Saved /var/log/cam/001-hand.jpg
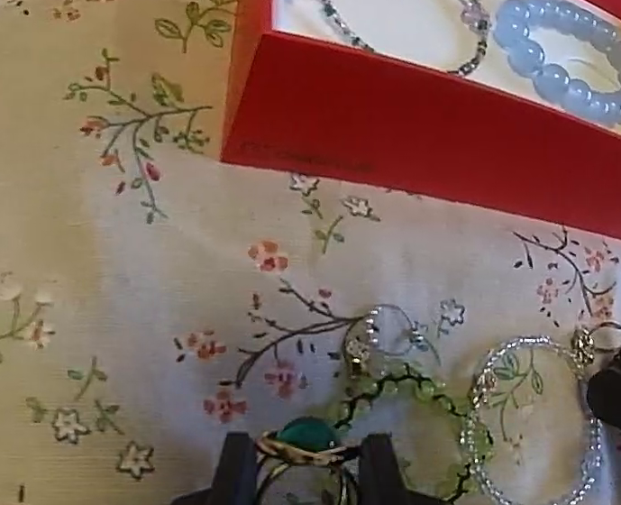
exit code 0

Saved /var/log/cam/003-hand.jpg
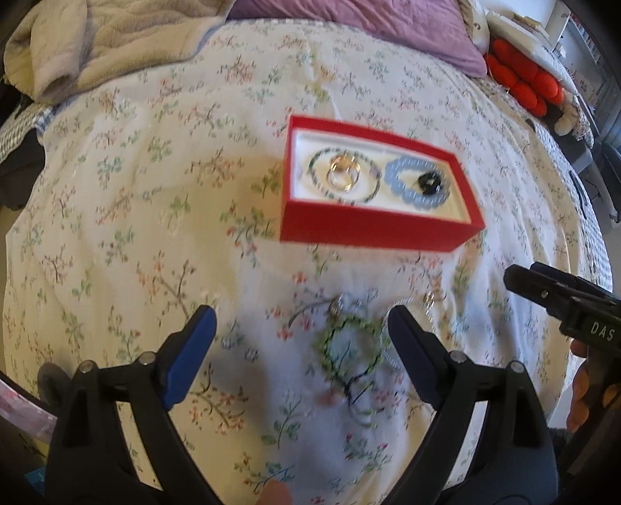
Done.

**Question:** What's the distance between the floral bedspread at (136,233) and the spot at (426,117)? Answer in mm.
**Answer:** 420 millimetres

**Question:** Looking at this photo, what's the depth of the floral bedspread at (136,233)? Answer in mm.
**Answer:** 180 millimetres

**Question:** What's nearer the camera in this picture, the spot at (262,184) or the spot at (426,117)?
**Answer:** the spot at (262,184)

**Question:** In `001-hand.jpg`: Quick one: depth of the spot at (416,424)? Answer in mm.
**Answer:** 158 millimetres

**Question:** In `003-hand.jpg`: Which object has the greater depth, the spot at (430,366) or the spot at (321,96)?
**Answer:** the spot at (321,96)

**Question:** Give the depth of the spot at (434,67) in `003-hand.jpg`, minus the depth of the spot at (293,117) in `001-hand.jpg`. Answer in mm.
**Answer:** 210 millimetres

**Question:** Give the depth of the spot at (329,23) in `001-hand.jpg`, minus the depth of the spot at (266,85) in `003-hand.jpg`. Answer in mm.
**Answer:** -129 millimetres

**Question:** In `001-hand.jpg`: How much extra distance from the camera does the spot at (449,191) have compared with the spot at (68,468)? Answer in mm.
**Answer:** 58 millimetres

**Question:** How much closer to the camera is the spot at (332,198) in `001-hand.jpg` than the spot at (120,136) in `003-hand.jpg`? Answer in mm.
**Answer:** 63 millimetres

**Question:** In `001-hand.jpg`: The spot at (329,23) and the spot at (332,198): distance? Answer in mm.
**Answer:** 54 millimetres

